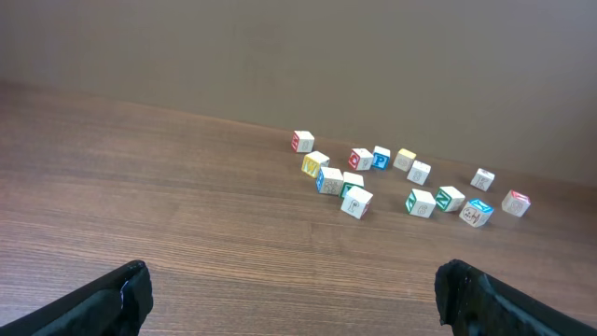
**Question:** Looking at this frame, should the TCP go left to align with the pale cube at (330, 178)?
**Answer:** nope

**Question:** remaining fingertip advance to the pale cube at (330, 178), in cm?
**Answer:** Around 31.8 cm to go.

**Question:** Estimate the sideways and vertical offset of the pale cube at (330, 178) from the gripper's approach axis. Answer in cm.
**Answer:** Shift 4.5 cm to the right and 13.4 cm down.

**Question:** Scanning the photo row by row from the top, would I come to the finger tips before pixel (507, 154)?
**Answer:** Nope.

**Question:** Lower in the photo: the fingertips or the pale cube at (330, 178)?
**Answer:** In the photo, the fingertips appear lower than the pale cube at (330, 178).

